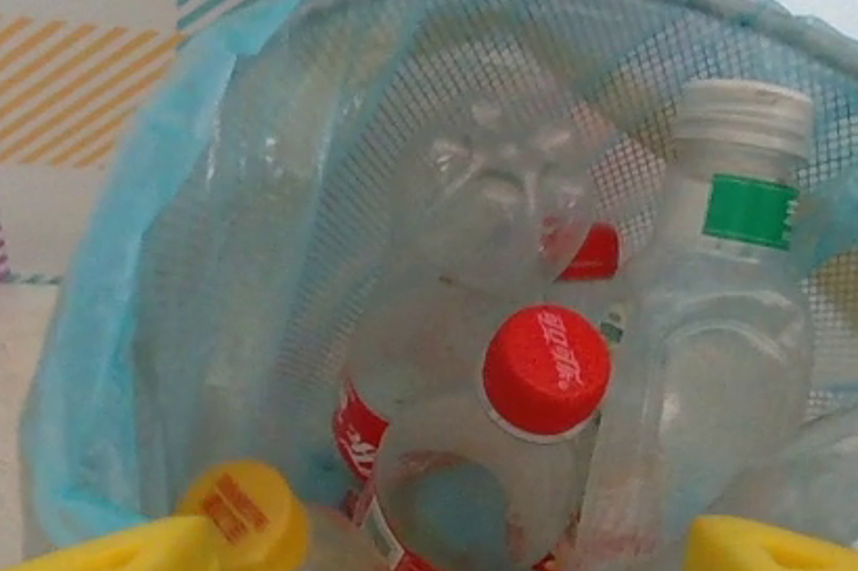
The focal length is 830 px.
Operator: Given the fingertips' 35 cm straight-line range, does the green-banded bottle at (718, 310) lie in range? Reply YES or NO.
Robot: YES.
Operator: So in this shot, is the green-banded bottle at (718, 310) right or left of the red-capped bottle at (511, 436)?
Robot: Right.
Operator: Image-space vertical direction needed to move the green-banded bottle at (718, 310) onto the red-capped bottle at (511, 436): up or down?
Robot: Down.
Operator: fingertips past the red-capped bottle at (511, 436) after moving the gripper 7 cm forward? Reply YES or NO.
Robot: NO.
